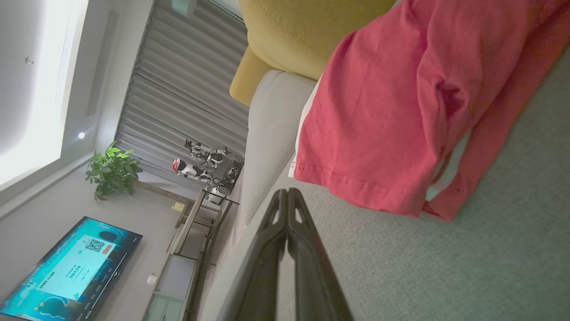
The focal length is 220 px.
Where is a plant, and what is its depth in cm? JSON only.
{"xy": [113, 168], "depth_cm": 315.8}
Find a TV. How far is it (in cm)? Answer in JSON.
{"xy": [60, 293], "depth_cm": 190.5}
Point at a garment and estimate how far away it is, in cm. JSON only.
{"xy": [428, 94], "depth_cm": 12.9}
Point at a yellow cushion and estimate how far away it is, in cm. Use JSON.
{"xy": [297, 28], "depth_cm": 48.8}
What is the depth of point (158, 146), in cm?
391.2
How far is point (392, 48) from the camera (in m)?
0.166
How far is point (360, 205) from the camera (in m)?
0.163
